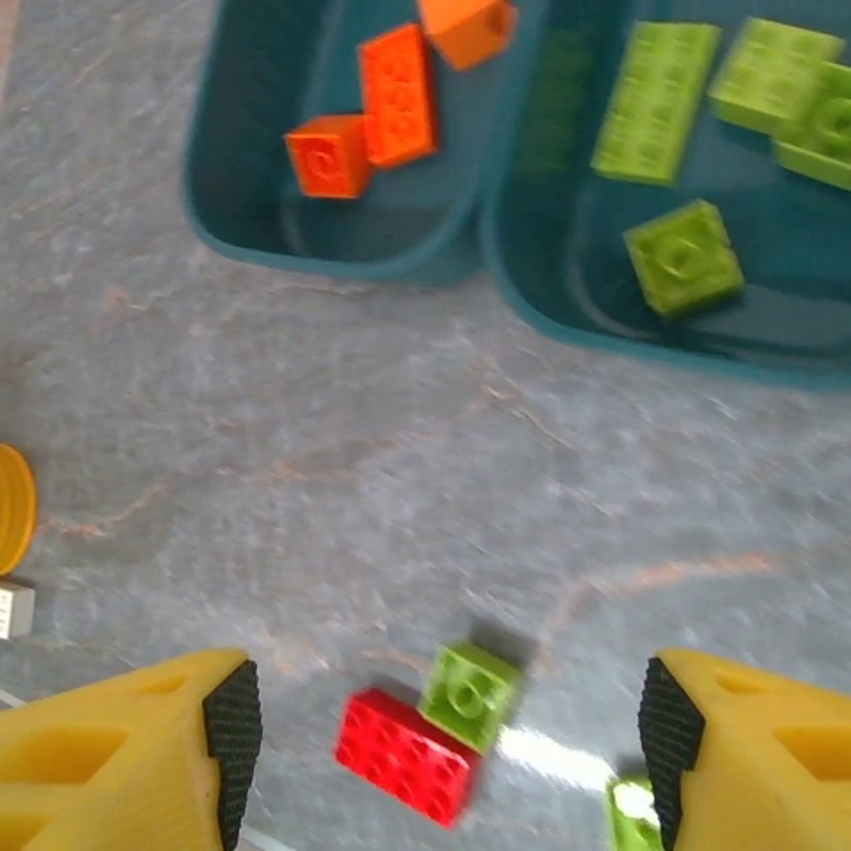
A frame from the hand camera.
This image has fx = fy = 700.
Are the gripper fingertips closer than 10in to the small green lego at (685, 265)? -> Yes.
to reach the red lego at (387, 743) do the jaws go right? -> No.
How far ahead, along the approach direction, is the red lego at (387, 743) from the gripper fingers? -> Approx. 5.5in.
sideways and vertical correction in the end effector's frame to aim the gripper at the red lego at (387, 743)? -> 1.0in left; 7.3in down.
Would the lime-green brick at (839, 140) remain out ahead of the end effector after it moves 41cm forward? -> No.
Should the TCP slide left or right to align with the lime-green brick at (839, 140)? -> Right.
